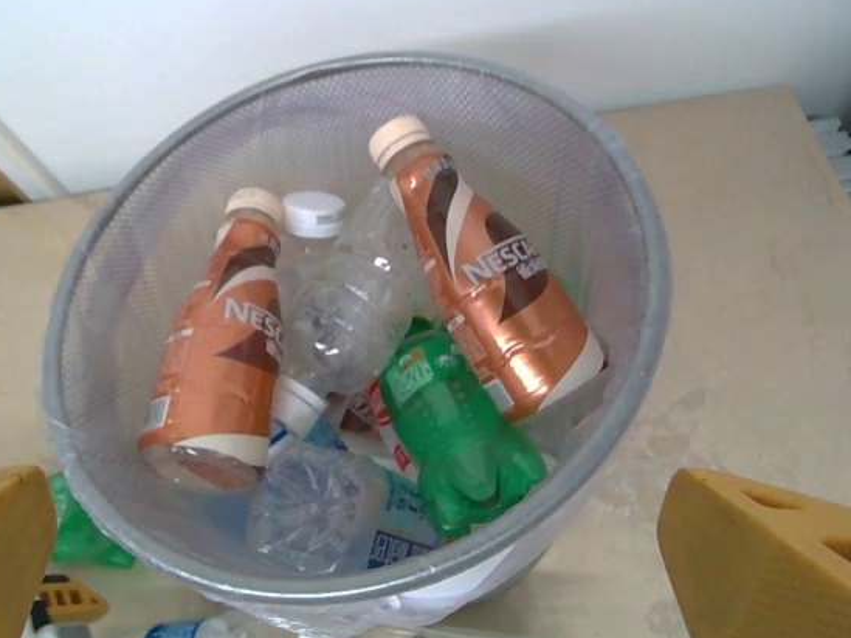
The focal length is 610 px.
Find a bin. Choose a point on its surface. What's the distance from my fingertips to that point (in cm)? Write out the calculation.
Where the fingertips would meet: at (355, 496), depth ≈ 9.4 cm
Bin: at (634, 240), depth ≈ 22.6 cm
Ahead = object depth − fingertip depth = 22.6 − 9.4 = 13.2 cm
Right of the fingertips ≈ 10.5 cm
Down from the fingertips ≈ -4.7 cm
Distance = √(ahead² + right² + down²) = √(13.2² + 10.5² + (-4.7)²) = 17.5 cm
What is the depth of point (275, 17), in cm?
58.3
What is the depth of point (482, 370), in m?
0.274
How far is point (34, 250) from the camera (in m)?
0.746
